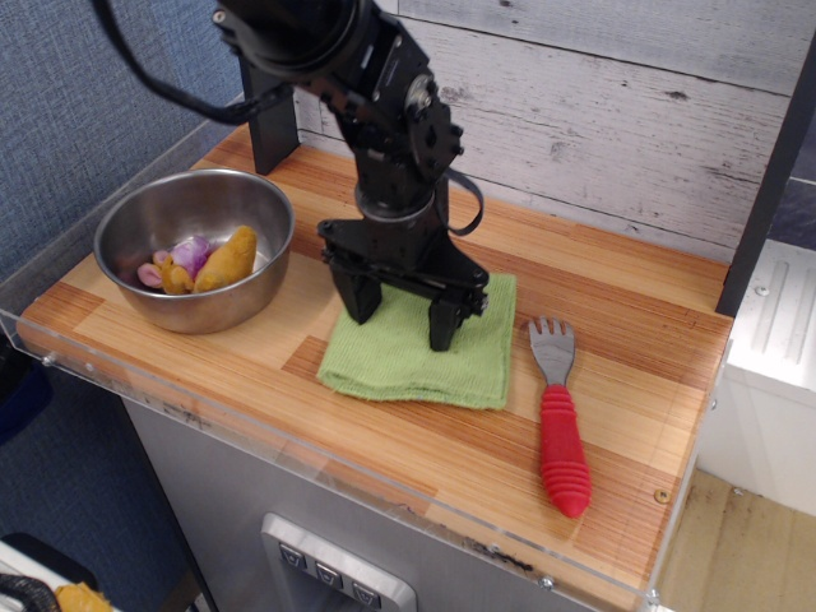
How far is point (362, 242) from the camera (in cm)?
43.0
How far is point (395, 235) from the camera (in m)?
0.40
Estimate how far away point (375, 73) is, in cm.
30.2
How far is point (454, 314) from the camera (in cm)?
42.3
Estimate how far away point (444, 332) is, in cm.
43.8
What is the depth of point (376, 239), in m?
0.41
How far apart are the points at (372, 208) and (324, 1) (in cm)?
13.9
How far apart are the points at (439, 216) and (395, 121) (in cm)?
10.2
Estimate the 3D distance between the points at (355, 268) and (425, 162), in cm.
10.5
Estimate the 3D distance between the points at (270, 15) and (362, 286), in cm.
23.4
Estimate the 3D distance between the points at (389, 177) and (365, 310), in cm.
13.0
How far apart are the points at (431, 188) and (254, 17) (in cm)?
14.4
